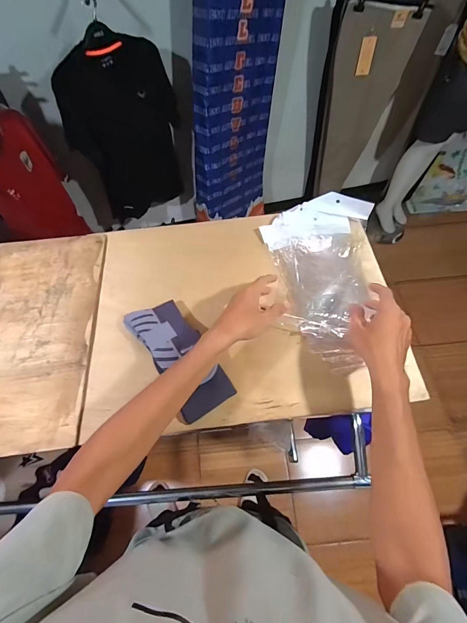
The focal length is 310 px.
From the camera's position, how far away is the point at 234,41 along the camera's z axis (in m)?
1.12

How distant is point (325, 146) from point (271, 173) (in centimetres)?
35.3

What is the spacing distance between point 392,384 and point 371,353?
48mm

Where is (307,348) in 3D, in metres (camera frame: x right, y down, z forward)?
(0.130, 0.065, 0.534)

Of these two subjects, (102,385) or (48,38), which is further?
(48,38)

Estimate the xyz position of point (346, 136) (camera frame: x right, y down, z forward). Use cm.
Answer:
(54.5, -84.2, 147.7)

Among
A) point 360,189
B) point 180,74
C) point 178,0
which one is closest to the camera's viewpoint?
point 178,0

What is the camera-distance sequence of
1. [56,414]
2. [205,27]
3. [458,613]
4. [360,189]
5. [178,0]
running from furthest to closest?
[360,189], [178,0], [205,27], [56,414], [458,613]

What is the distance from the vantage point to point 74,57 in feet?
3.24

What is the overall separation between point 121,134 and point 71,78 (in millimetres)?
243

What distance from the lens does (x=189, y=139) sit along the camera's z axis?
1521 millimetres

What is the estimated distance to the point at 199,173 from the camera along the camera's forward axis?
1452 millimetres

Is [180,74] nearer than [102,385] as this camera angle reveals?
No

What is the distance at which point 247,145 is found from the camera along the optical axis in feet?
4.85

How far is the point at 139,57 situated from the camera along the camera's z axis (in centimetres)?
110.0

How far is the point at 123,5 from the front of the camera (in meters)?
1.17

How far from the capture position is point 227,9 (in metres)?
1.03

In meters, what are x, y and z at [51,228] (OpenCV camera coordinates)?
(-0.759, -0.346, 1.280)

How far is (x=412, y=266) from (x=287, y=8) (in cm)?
146.3

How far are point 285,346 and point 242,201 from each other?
4.328 ft

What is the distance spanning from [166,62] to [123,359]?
1.35 metres

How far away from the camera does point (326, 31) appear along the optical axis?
1.32 meters

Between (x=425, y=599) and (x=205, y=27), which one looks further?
(x=205, y=27)
